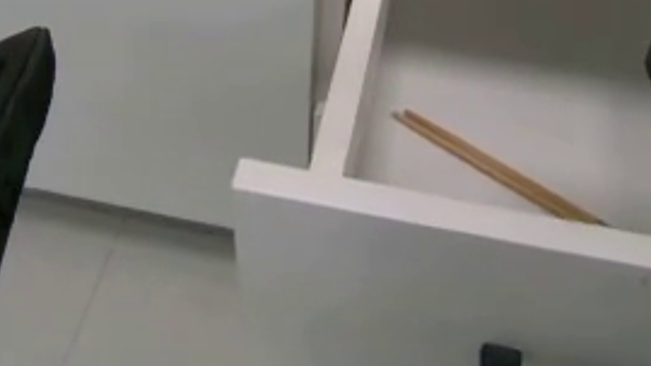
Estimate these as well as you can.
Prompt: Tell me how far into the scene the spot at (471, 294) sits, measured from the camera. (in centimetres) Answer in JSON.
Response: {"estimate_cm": 36.3}

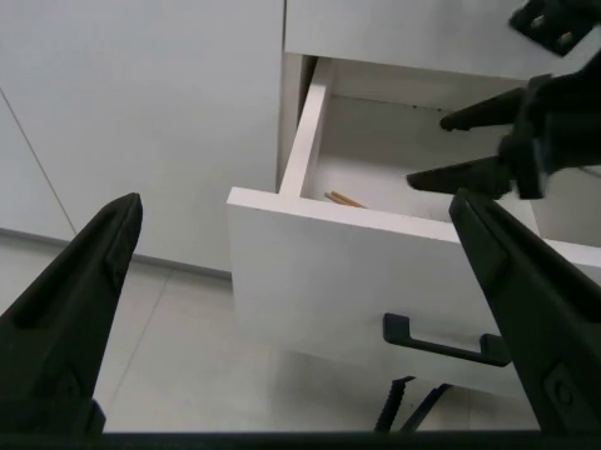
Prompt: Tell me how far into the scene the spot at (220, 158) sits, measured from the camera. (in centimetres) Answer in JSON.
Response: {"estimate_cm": 53.3}

